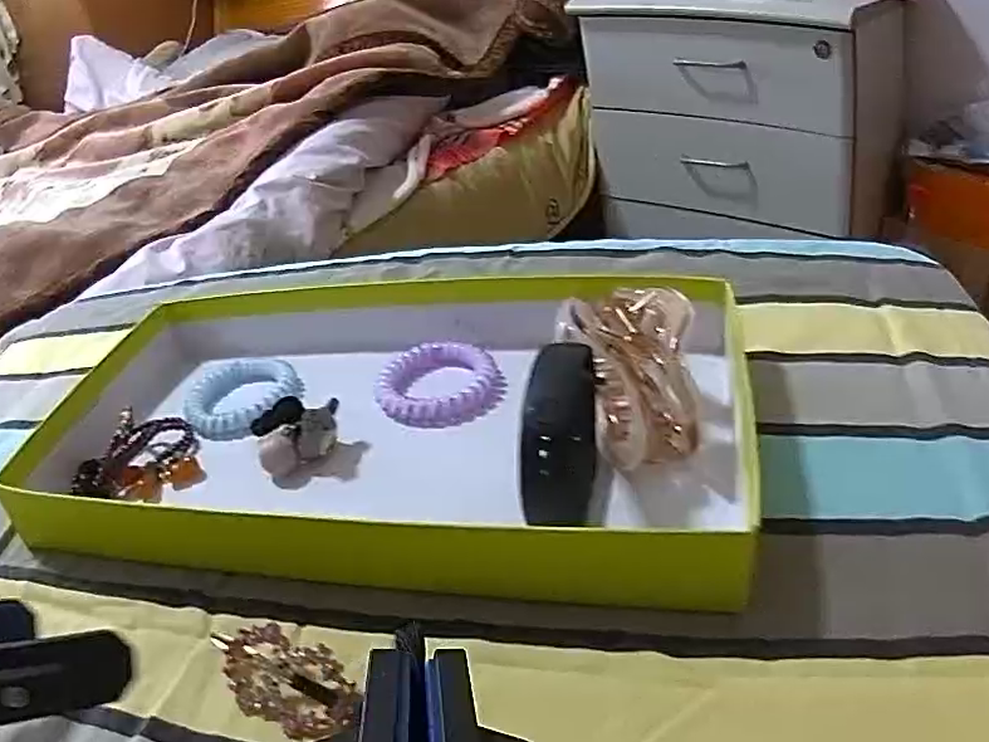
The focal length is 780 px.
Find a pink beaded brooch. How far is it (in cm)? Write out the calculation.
Location: (289, 681)
Opposite edges: (237, 703), (334, 655)
Apparent span = sqrt((334 - 237)^2 + (703 - 655)^2) = 108 px
Physical span ≈ 3.3 cm
Distance from the camera = focal length * physical span / apparent span = 780 * 3.3 / 108 = 23.8 cm
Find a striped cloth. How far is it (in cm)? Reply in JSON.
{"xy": [855, 706], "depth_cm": 17.4}
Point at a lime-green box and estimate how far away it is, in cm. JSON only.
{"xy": [365, 548], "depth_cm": 22.9}
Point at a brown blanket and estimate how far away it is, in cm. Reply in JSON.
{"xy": [113, 189], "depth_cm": 100.3}
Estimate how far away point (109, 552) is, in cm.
27.7
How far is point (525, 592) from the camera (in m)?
0.224
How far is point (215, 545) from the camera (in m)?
0.251
